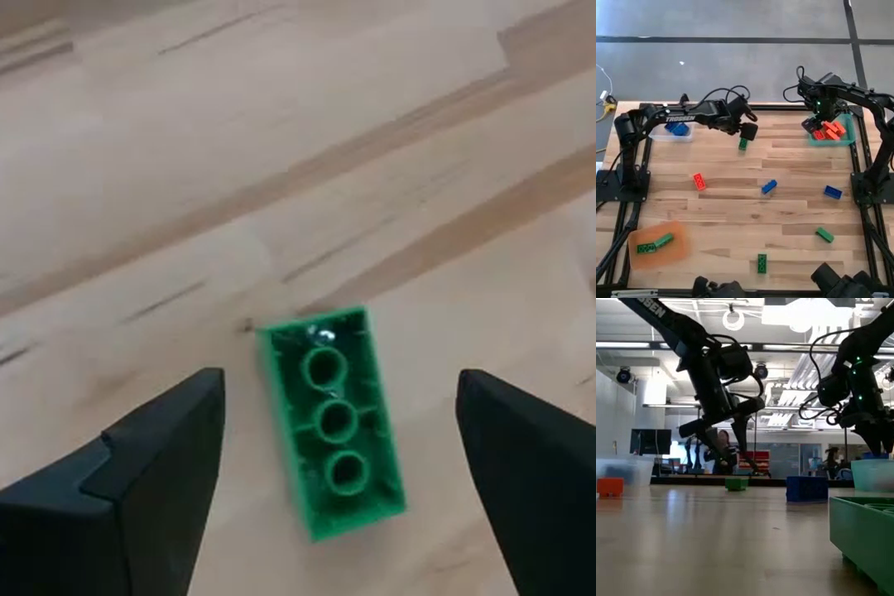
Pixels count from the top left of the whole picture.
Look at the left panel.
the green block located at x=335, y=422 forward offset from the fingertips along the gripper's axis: 45 mm
